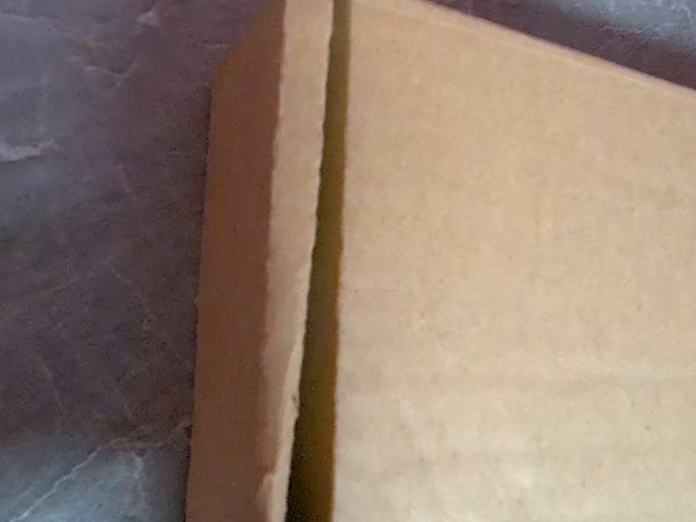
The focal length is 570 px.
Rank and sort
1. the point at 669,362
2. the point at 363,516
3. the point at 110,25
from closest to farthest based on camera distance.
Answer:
1. the point at 363,516
2. the point at 110,25
3. the point at 669,362

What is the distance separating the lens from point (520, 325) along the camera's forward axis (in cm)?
12.6

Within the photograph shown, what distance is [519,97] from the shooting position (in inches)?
5.14

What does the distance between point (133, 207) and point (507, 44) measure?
8.9 cm

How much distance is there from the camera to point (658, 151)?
0.504 feet

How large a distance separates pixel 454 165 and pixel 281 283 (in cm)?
4.5

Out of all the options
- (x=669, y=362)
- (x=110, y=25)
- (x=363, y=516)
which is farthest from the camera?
(x=669, y=362)

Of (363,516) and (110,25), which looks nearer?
(363,516)

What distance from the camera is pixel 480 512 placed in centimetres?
11.7

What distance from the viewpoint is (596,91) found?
0.14m

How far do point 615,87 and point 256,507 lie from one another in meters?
0.12

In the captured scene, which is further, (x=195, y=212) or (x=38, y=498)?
(x=195, y=212)

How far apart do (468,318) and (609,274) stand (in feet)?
0.14

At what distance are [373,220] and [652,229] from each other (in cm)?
7.8

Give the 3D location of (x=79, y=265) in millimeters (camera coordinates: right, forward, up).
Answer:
(-60, 119, -1)

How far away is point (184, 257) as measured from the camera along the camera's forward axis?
0.13 meters

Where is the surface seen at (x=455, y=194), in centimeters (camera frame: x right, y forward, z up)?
(2.0, 12.0, 1.2)

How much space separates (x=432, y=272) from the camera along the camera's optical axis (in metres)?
0.12

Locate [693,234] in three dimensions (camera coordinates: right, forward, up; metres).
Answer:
(0.083, 0.159, 0.006)

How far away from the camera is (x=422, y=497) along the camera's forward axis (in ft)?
0.36

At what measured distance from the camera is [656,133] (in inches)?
6.06

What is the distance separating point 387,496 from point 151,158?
8.5cm

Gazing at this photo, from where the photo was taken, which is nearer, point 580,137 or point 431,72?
point 431,72
